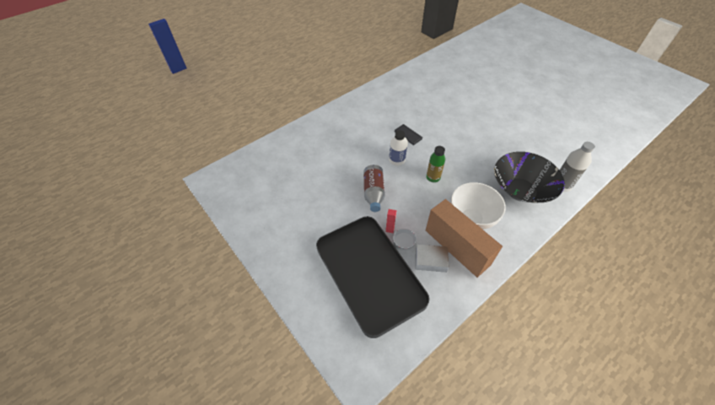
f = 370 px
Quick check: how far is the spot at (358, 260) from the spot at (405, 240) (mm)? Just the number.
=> 144
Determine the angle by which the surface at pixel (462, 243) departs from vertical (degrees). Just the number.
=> 1
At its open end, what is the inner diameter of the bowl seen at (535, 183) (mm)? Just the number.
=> 193
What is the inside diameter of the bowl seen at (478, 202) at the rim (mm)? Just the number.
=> 138
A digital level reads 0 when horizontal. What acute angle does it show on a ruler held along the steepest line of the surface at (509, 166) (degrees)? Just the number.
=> 51
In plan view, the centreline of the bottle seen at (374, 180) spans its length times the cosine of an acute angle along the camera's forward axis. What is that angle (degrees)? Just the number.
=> 0
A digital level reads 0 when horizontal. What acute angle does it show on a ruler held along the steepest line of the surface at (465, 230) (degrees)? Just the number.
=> 0
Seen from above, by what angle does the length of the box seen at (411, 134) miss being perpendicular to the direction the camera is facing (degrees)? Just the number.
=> 48
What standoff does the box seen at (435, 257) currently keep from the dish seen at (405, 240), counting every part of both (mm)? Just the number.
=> 8
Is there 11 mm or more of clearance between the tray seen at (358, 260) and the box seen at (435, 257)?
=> Yep.
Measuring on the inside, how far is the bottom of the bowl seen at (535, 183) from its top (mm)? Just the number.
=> 64
